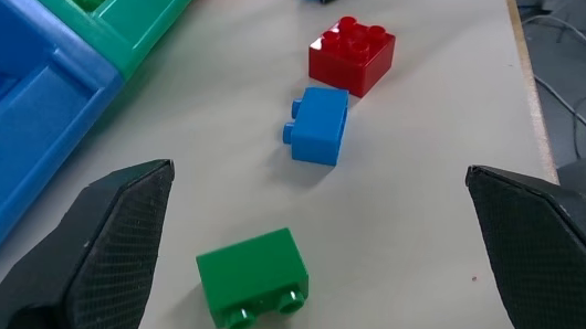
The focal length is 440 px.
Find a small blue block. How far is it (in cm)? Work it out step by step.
Pixel: (314, 137)
Edge pixels: (296, 120), (344, 128)
Apparent size = √((344 - 296)² + (128 - 120)²) = 49 px
Actual size ≈ 2.1 cm
Depth = focal length · actual size / apparent size = 440 · 2.1 / 49 = 18.9 cm
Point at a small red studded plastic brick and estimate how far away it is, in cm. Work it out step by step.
Pixel: (351, 57)
Edge pixels: (316, 40), (388, 69)
Apparent size = √((388 - 316)² + (69 - 40)²) = 78 px
Actual size ≈ 4.0 cm
Depth = focal length · actual size / apparent size = 440 · 4.0 / 78 = 22.6 cm
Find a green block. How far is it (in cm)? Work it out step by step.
Pixel: (254, 276)
Edge pixels: (206, 297), (303, 265)
Apparent size = √((303 - 206)² + (297 - 265)²) = 102 px
Actual size ≈ 3.1 cm
Depth = focal length · actual size / apparent size = 440 · 3.1 / 102 = 13.4 cm
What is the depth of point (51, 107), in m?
0.16
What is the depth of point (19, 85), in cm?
15.9
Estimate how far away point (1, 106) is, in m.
0.15
